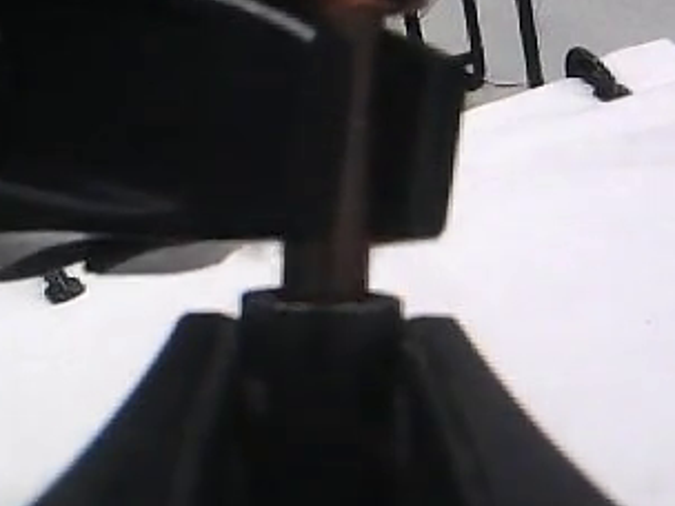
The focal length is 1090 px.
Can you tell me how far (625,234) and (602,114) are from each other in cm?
15.2

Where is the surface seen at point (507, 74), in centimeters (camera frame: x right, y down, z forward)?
(39.7, -41.4, 250.7)

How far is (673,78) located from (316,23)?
0.71 metres

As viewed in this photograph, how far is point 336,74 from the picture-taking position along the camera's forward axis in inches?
4.29

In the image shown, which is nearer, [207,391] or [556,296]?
[207,391]

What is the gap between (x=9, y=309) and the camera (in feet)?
2.25

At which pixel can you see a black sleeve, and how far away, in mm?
[316,462], 107 mm

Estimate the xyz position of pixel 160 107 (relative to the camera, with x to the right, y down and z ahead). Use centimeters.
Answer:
(-2.0, -1.7, 12.4)

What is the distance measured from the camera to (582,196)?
67.3cm

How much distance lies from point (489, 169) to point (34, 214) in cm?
60.3

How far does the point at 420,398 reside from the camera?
103mm

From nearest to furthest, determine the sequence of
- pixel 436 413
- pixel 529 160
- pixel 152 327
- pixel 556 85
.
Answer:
pixel 436 413
pixel 152 327
pixel 529 160
pixel 556 85

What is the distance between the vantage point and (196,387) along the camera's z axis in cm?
9.9

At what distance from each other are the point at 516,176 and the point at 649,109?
11.7cm

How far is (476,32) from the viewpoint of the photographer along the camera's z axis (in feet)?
8.35

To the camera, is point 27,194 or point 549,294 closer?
point 27,194

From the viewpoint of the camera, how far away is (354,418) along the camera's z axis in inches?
4.24

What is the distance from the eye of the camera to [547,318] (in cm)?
57.9
